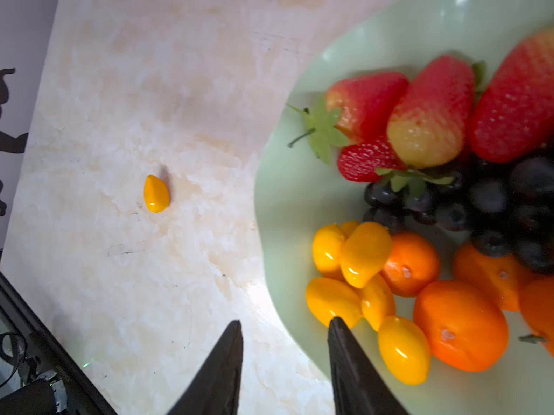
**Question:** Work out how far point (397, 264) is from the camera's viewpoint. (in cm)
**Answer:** Around 15.0cm.

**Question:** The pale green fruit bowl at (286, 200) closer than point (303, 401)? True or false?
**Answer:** True.

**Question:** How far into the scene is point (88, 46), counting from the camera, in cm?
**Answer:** Around 33.7cm.

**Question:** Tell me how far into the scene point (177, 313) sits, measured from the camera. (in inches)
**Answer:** Around 10.7in.

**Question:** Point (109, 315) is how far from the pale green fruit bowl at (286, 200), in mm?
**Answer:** Around 304mm.

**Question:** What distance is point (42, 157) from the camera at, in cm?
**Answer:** Around 38.7cm.

